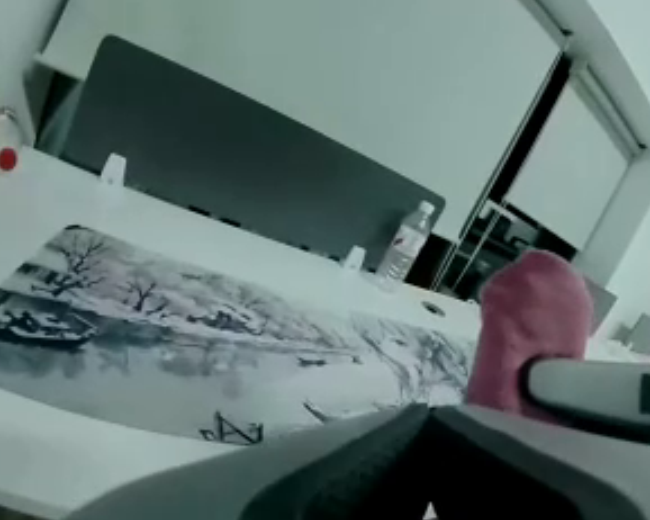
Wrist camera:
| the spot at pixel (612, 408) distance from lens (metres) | 0.113 |
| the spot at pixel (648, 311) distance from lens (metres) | 1.628 |
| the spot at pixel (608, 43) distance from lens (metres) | 0.766 |
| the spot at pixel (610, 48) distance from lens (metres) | 0.776 |
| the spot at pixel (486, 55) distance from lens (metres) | 0.850 |
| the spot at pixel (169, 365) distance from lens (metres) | 0.342 |
